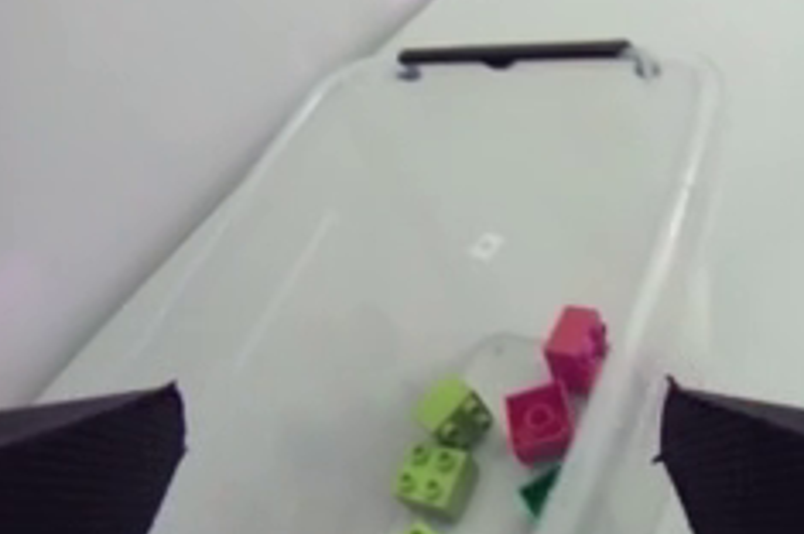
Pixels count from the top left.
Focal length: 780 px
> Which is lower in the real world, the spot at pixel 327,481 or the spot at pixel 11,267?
spot at pixel 327,481
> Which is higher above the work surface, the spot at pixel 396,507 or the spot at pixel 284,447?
spot at pixel 284,447
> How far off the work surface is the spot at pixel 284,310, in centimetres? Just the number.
13.1
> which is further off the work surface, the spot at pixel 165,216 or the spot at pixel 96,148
spot at pixel 96,148
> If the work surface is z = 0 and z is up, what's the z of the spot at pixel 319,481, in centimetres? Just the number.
6.2
